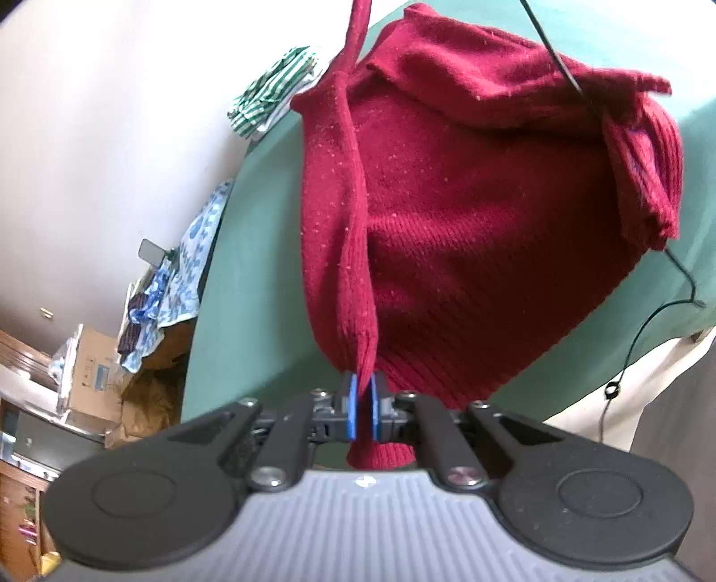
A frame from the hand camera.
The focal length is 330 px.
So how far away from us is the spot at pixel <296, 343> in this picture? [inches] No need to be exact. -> About 10 in
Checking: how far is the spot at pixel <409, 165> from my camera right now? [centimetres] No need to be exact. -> About 23 cm
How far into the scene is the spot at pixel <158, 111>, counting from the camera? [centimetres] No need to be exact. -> About 66 cm
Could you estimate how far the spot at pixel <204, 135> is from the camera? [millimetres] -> About 752 mm
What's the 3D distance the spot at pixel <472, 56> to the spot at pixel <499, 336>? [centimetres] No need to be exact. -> About 23 cm
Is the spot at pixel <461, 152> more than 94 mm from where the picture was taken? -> Yes
